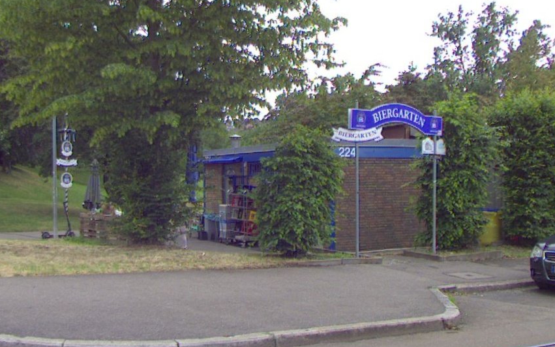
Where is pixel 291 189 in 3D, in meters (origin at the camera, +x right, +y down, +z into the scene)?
(0.23, 0.27, 11.74)

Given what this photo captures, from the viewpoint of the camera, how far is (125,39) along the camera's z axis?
14.0 metres

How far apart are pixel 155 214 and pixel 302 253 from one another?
3008 millimetres

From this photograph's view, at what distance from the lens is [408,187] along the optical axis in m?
17.5

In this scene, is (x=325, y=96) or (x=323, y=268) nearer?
(x=323, y=268)

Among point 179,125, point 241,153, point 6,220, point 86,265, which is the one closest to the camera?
point 86,265

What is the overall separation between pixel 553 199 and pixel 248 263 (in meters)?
9.48

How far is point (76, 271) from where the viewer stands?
882 centimetres

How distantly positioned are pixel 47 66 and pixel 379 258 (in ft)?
23.9

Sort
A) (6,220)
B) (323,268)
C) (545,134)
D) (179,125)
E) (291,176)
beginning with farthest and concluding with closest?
1. (6,220)
2. (545,134)
3. (179,125)
4. (291,176)
5. (323,268)

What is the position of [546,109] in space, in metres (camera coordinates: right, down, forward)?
(6.30, -1.46, 16.32)

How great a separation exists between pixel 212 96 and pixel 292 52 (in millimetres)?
1815

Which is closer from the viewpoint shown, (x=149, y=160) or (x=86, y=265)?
(x=86, y=265)

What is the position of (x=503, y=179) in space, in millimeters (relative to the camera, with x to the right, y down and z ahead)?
(5440, 136, 16679)

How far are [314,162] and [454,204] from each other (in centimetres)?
385

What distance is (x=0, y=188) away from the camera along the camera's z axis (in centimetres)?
3464

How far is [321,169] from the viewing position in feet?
40.3

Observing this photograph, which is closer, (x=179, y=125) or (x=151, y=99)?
(x=151, y=99)

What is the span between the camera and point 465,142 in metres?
14.4

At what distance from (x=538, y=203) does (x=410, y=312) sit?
9890 millimetres

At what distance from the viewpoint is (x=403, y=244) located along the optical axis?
17391 millimetres

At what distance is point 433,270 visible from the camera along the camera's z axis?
11.9 meters

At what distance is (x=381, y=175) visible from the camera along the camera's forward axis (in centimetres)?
1709
